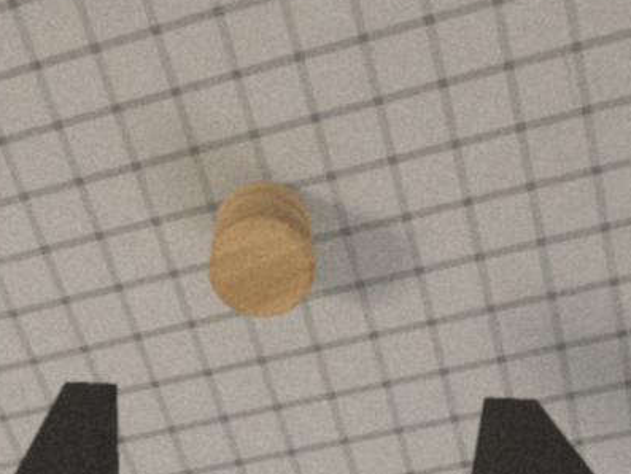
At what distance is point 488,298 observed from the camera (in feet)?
0.64

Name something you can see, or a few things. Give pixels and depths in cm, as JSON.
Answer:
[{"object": "cylinder", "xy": [263, 250], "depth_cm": 15.8}]

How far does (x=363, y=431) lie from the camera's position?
209mm

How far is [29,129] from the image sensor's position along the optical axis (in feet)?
0.56

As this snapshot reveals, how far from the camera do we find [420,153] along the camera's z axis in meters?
0.18

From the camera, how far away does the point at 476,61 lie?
0.17m

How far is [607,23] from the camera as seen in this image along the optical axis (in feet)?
0.56

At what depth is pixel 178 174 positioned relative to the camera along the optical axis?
179 millimetres
